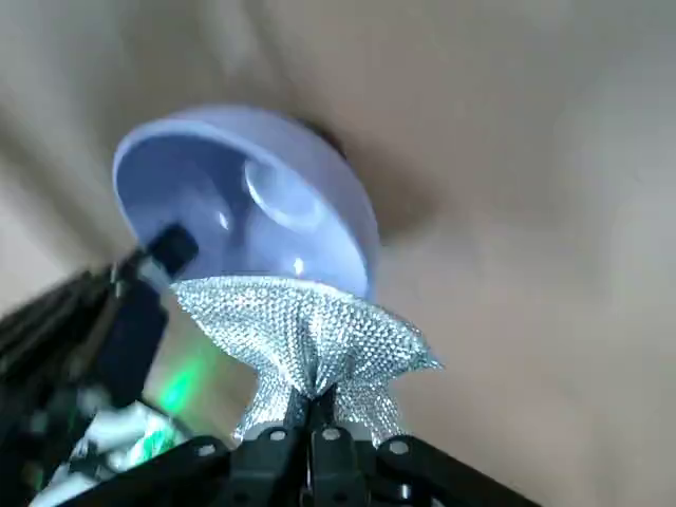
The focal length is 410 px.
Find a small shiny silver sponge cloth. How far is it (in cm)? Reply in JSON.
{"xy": [311, 337], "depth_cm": 13.0}
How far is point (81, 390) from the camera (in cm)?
16.5
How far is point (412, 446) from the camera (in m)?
0.10
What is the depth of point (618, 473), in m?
0.33
